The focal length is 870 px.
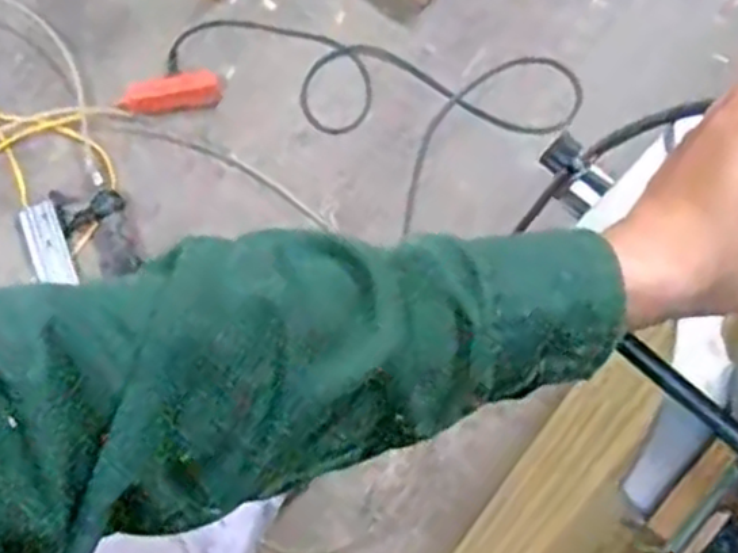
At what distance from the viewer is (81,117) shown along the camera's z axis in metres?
1.372

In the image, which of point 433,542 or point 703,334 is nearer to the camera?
point 703,334

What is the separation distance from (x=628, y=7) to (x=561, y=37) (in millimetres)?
130

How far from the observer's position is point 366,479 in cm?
132.5

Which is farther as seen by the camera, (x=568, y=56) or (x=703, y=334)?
(x=568, y=56)

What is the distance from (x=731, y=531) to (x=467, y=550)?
0.649 m

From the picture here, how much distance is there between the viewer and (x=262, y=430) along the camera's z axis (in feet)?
1.002

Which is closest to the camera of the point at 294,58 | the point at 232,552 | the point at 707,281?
the point at 707,281

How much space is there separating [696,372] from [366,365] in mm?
228

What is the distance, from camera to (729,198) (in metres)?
0.344

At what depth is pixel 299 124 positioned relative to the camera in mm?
1448

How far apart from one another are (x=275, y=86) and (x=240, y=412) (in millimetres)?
1204

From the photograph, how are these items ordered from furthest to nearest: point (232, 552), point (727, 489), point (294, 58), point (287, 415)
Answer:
point (294, 58) → point (232, 552) → point (727, 489) → point (287, 415)

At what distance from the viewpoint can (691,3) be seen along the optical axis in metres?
1.557

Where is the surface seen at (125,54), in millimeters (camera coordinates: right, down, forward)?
(-425, -386, 1457)

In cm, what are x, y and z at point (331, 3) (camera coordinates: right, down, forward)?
(-6.8, -47.3, 149.0)

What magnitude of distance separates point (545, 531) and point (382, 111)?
73.8cm

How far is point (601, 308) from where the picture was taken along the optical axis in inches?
13.44

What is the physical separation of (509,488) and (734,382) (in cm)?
64.5

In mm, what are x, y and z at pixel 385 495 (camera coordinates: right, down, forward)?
(16, 316, 1323)

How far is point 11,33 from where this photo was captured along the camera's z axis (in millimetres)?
1420

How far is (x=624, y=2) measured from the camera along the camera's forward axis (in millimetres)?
1553

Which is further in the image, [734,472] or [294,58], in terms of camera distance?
[294,58]
